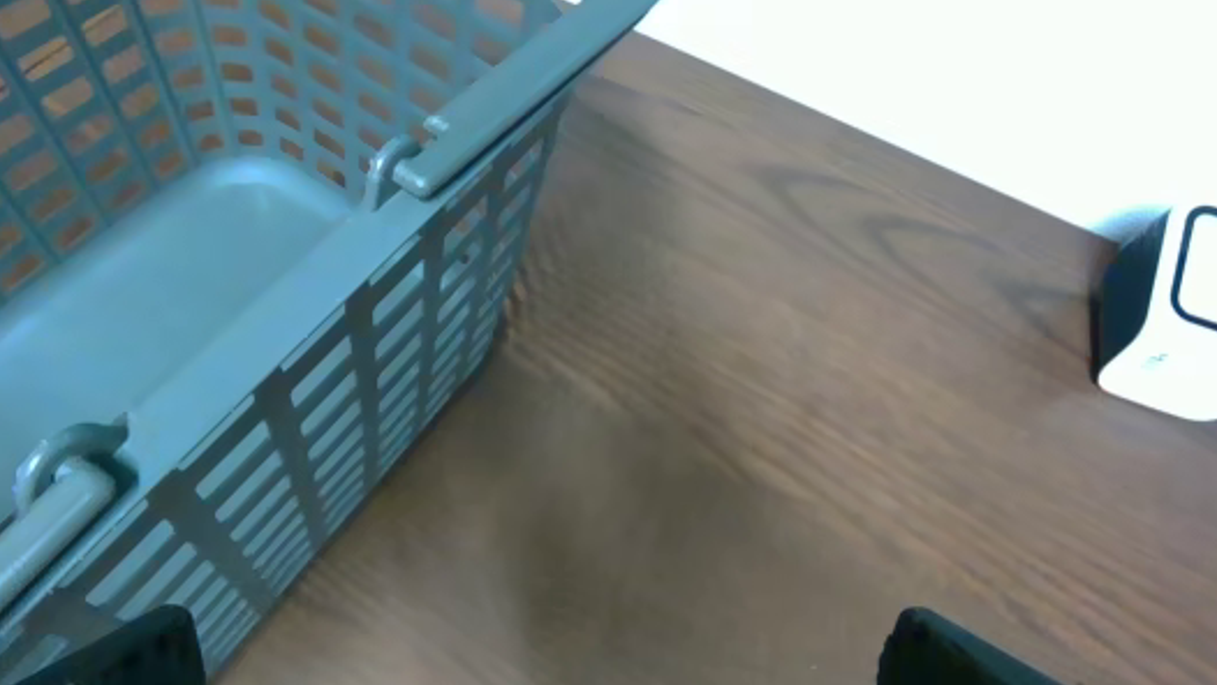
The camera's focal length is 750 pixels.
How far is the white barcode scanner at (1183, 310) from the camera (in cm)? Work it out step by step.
True span ≈ 14.0 cm
Endpoints: (1183, 207), (1183, 417)
Apparent span = 417 - 207 = 210 px
Distance from the camera = focal length · true span / apparent span = 750 · 14.0 / 210 = 50.0 cm
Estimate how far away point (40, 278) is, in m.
0.433
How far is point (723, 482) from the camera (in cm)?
45.6
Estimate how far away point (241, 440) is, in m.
0.206
